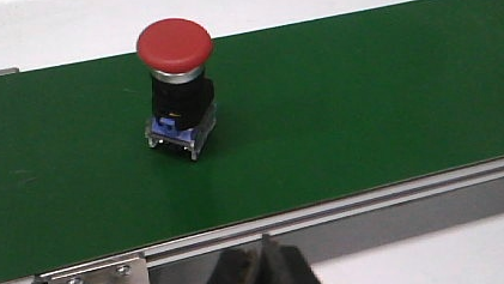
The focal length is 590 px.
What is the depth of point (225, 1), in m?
0.541
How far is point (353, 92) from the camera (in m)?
0.378
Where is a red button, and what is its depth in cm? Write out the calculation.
Location: (175, 46)
Endpoints: (137, 46), (212, 46)
Span in pixels = 212 - 137 = 75 px
Real span: about 3.6 cm
Depth = focal length * real span / span in pixels = 590 * 3.6 / 75 = 28.3 cm
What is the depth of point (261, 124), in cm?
35.9
